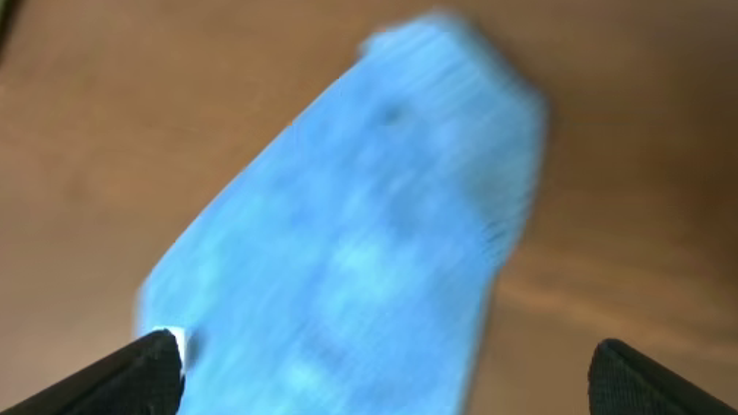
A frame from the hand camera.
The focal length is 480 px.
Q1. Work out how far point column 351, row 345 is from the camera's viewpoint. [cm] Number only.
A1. 28.3

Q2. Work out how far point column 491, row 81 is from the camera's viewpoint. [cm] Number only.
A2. 30.0

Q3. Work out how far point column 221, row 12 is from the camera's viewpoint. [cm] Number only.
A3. 32.8

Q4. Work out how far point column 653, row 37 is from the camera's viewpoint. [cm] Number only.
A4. 29.4

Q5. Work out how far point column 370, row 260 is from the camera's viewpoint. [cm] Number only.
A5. 28.9

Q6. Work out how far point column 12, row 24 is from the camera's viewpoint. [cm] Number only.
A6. 34.3

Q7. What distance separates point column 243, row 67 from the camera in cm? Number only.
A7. 31.9

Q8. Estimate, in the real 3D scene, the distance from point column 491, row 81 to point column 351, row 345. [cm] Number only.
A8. 18.6

